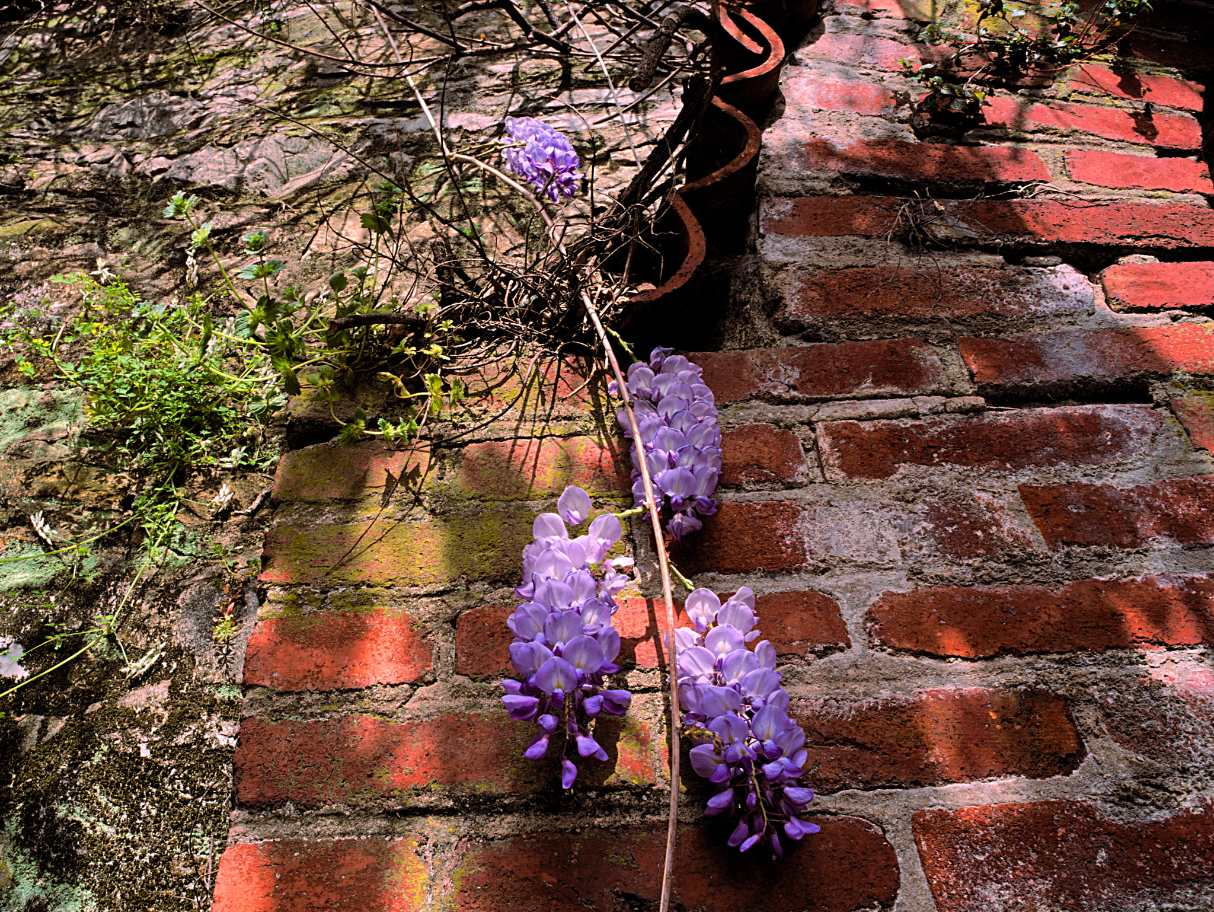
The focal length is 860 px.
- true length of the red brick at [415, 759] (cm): 22.0
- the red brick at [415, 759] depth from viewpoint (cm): 44.5
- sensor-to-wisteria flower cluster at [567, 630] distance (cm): 42.5
